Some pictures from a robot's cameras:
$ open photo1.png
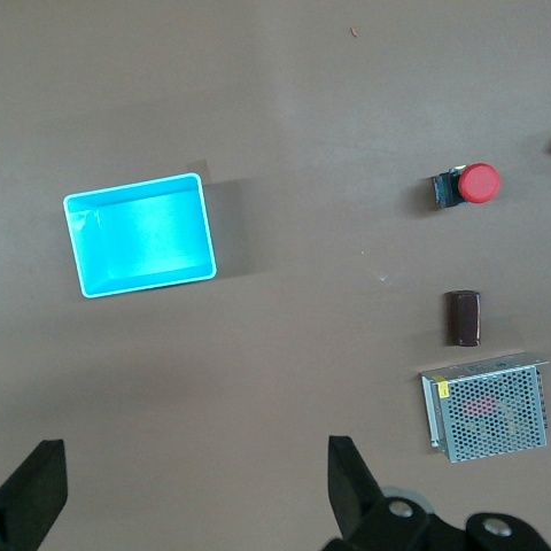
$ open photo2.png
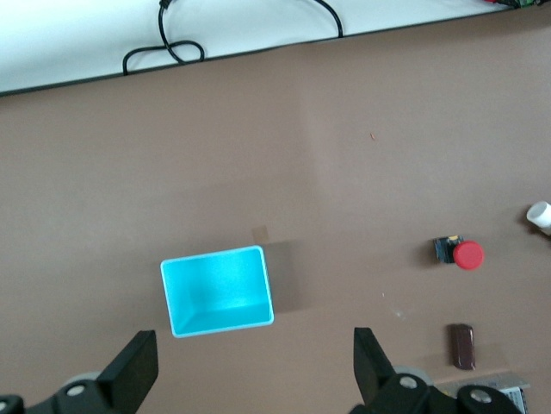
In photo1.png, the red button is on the right.
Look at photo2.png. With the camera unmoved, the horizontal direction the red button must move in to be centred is left.
